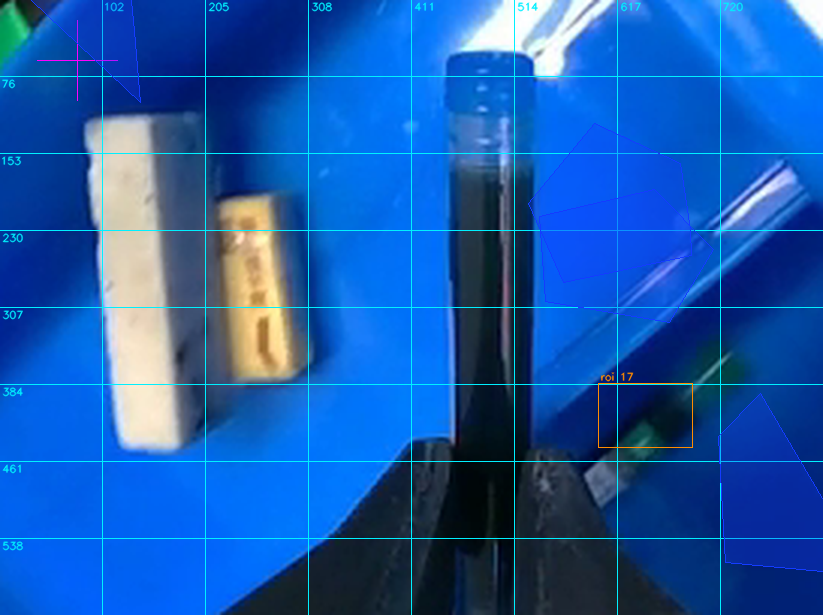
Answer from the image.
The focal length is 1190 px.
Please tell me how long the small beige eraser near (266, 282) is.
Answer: 3.3 centimetres
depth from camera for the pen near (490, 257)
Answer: 13.2 centimetres
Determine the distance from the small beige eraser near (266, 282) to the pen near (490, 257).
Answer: 8.6 centimetres
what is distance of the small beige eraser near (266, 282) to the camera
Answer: 20.7 centimetres
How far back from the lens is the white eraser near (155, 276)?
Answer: 18.8 centimetres
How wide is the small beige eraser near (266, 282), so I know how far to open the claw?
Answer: 1.4 centimetres
